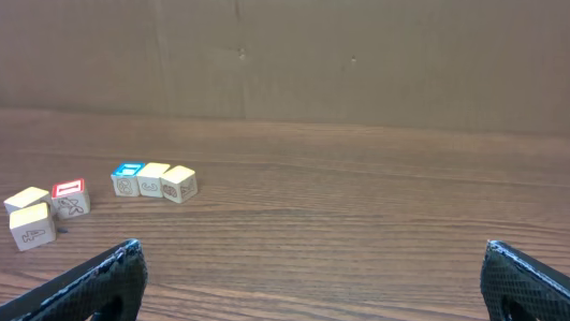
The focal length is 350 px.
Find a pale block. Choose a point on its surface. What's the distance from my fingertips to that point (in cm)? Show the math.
Where the fingertips would meet: at (310, 259), depth ≈ 9.5 cm
Pale block: at (70, 197), depth ≈ 38.1 cm
Ahead = object depth - fingertip depth = 38.1 - 9.5 = 28.6 cm
Right of the fingertips ≈ -26.6 cm
Down from the fingertips ≈ 3.8 cm
Distance = √(ahead² + right² + down²) = √(28.6² + (-26.6)² + 3.8²) = 39.2 cm
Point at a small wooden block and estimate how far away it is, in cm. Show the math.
Location: (31, 223)
Edges: (25, 208), (38, 244)
Size in the image = √((38 - 25)² + (244 - 208)²) = 38 px
Physical size ≈ 3.9 cm
Depth = focal length · physical size / size in the image = 350 · 3.9 / 38 = 35.9 cm
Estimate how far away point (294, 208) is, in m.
0.409
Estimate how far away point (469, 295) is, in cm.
30.3
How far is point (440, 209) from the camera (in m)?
0.410
